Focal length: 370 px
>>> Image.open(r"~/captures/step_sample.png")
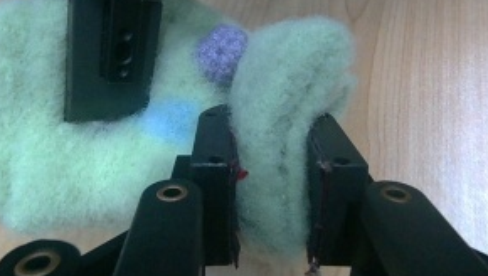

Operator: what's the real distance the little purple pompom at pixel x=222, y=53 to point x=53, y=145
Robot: Somewhere around 4.6 centimetres.
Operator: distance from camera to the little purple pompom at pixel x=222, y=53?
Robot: It's roughly 9.1 centimetres from the lens.
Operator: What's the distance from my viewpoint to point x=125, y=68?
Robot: Its depth is about 8.7 centimetres.
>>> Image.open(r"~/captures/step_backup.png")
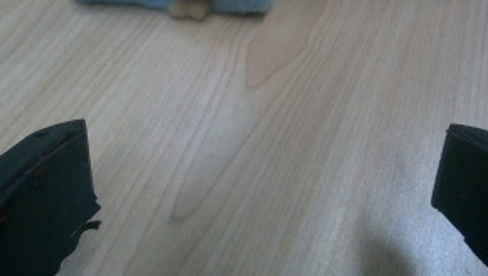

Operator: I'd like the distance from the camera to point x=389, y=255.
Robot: Around 10.9 centimetres.
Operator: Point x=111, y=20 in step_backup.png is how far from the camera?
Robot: The camera is 17.0 centimetres from point x=111, y=20 in step_backup.png.
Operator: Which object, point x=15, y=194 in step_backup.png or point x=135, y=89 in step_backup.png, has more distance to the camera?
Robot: Point x=135, y=89 in step_backup.png is the farther one.
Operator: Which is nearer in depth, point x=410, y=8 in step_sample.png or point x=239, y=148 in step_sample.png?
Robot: Point x=239, y=148 in step_sample.png sits closer.
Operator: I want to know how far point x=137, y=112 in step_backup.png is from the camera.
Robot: 14.0 centimetres.
